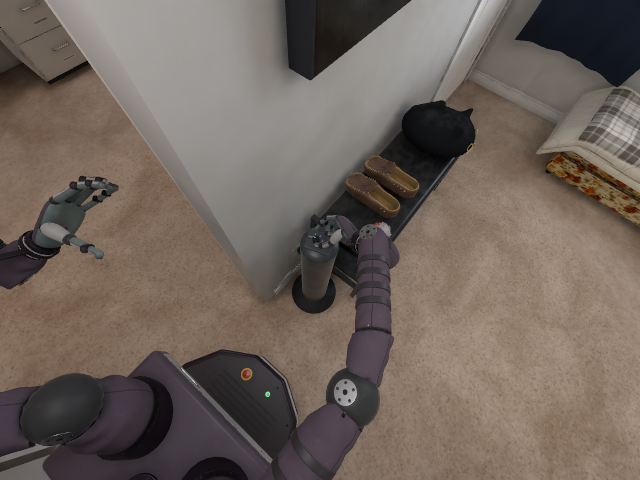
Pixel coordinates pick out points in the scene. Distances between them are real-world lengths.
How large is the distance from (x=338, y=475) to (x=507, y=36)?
295.8 cm

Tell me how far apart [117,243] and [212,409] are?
1405mm

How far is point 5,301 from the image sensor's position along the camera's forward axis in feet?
4.93

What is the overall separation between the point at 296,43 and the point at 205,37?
17.3 cm

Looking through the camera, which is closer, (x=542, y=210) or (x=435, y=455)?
(x=435, y=455)

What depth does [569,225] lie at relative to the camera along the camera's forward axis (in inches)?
73.47

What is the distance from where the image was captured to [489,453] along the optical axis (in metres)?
1.33

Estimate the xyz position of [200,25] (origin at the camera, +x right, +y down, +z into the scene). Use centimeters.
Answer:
(-15.7, -28.1, 36.9)

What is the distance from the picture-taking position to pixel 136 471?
63.0 cm

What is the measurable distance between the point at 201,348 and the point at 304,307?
0.57 m

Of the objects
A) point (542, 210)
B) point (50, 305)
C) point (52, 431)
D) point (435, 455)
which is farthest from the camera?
point (542, 210)

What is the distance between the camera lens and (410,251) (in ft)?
5.69

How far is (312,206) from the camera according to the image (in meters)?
1.19

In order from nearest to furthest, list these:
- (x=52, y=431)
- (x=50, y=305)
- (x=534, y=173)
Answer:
1. (x=52, y=431)
2. (x=50, y=305)
3. (x=534, y=173)

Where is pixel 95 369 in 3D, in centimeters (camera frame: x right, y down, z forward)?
(-111.1, 64.1, 139.4)

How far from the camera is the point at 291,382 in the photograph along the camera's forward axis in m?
1.41

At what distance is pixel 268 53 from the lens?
491 millimetres

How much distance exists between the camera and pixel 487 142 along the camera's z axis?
213.0 centimetres

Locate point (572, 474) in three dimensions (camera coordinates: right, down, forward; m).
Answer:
(1.178, 1.094, 1.314)

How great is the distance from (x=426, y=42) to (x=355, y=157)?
1.644 feet

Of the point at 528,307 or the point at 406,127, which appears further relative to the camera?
the point at 528,307

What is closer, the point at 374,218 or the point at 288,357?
the point at 374,218

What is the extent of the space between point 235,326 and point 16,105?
7.685 ft
